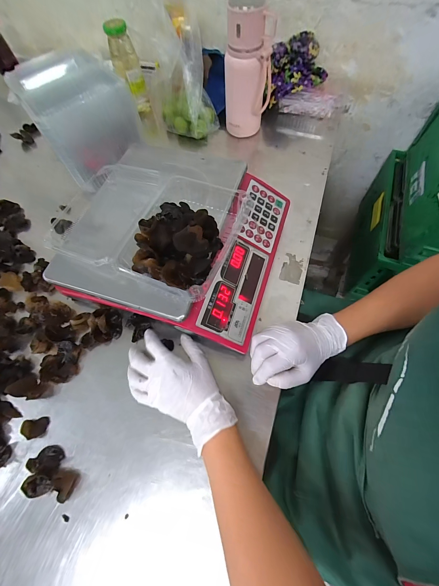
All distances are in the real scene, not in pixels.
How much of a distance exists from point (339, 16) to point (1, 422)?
939 millimetres

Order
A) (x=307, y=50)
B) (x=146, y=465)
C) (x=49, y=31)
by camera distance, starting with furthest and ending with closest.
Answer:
(x=49, y=31) > (x=307, y=50) > (x=146, y=465)

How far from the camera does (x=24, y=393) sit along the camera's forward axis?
1.272 ft

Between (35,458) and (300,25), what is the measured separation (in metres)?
0.912

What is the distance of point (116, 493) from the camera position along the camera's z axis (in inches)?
13.25

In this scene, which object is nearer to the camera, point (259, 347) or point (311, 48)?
point (259, 347)

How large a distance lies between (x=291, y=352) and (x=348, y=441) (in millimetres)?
131

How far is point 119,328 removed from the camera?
1.406ft

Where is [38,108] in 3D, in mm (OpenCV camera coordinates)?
(-346, -352, 490)

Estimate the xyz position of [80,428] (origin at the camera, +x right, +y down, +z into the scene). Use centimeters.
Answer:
(-20.2, 19.7, 37.2)

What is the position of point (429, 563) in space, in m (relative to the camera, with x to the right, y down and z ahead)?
(0.132, 0.170, 0.161)

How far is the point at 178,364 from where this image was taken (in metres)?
0.351

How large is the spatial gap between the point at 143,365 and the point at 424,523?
12.13 inches

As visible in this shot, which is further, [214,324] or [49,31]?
[49,31]

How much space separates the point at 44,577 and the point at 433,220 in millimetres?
791

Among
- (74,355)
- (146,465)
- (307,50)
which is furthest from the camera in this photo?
(307,50)

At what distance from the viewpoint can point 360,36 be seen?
0.533 m

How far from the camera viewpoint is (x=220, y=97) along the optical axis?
2.087 ft

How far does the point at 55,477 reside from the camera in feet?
1.098

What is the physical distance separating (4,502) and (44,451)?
7.2 centimetres

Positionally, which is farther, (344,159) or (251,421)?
(344,159)

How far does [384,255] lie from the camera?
59.2cm

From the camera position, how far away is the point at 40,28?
0.728 meters
